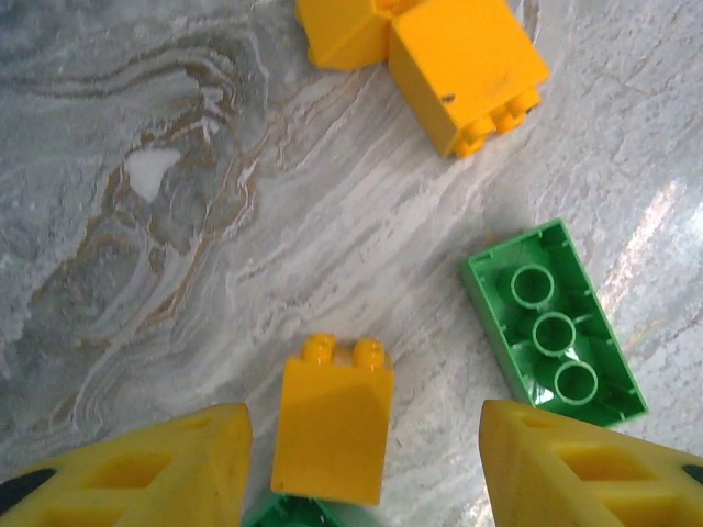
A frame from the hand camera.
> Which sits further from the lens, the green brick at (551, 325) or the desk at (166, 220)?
the desk
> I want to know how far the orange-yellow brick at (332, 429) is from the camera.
12.1 cm
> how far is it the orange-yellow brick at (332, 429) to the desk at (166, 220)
9.8 cm
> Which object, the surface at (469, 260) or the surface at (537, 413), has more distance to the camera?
the surface at (469, 260)
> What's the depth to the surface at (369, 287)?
15.5 cm
